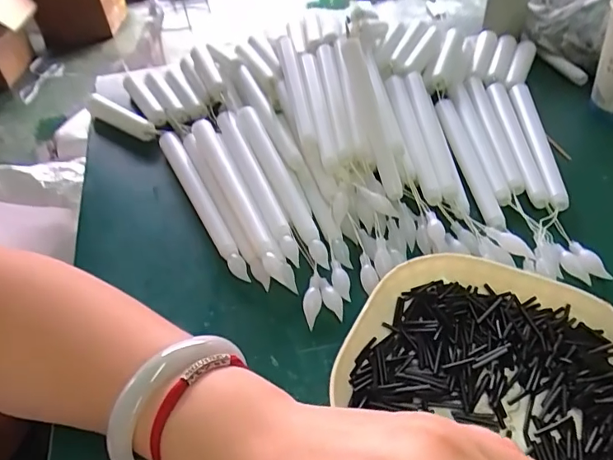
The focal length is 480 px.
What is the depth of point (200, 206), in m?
0.356
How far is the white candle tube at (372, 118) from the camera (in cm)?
36.1
